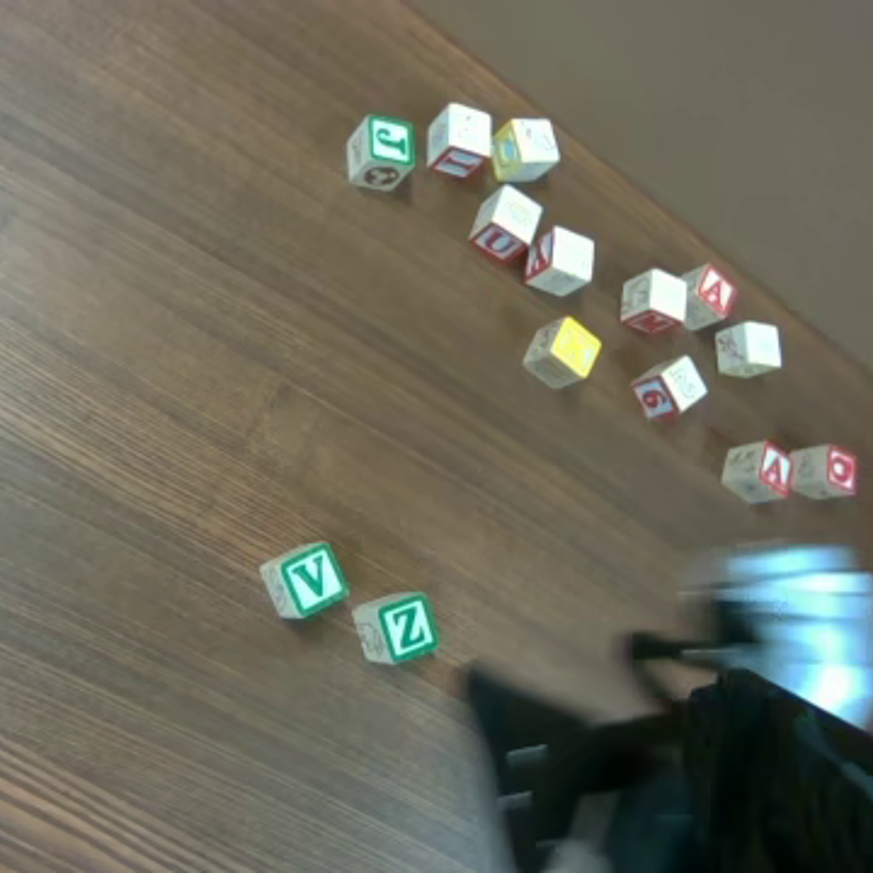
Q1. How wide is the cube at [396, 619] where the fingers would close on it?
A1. Roughly 38 millimetres.

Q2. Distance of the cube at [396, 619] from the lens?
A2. It's about 405 millimetres away.

